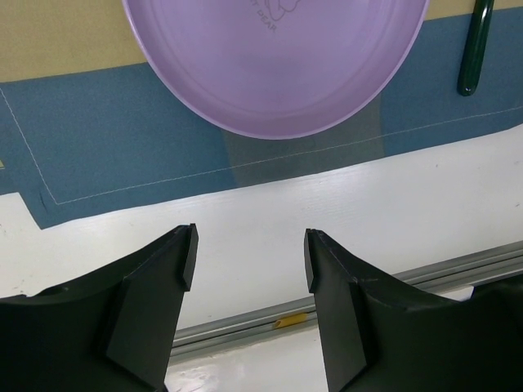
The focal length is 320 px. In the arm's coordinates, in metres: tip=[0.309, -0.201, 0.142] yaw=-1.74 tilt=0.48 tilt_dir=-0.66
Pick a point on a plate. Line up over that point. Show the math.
Plate: at (265, 69)
Spot straight below the gripper: (217, 152)
Gap right in the picture ≈ 0.039 m
Gap up in the picture ≈ 0.062 m
Picture right, in the arm's axes = (cos(yaw), sin(yaw)) = (cos(-1.74), sin(-1.74)) = (-0.168, -0.986)
Picture up, in the arm's axes = (-sin(yaw), cos(yaw)) = (0.986, -0.168)
Move = gap right × picture right + gap up × picture up = 0.039 × (-0.168, -0.986) + 0.062 × (0.986, -0.168) = (0.055, -0.049) m
New position = tip + move = (0.309, -0.201) + (0.055, -0.049) = (0.364, -0.250) m
Distance to move = √(0.055² + (-0.049)²) = 0.074 m
Lined up before moving (within 0.02 m)? 0.074 ≥ 0.02, so no
